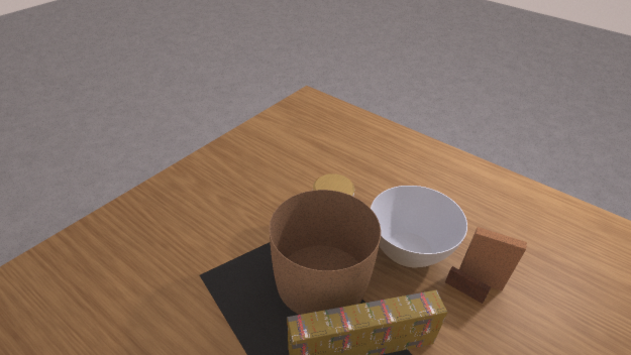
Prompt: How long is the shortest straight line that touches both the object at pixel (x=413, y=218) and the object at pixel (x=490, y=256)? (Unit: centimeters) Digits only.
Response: 1.1

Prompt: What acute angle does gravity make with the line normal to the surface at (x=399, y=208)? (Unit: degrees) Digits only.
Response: 64

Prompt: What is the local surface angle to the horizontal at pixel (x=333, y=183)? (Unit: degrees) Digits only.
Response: 0

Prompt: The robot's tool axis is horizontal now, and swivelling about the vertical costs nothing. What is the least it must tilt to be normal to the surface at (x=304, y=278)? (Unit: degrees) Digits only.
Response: 1

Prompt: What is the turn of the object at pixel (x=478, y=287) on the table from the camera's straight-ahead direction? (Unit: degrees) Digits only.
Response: 53

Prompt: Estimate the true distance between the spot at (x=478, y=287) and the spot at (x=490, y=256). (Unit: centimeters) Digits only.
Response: 5.5

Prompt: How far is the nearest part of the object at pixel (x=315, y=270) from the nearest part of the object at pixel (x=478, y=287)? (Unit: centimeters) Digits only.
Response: 13.3

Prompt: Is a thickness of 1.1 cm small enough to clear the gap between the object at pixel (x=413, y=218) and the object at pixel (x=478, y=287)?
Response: Yes

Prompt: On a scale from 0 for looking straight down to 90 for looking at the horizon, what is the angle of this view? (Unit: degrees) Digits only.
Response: 50

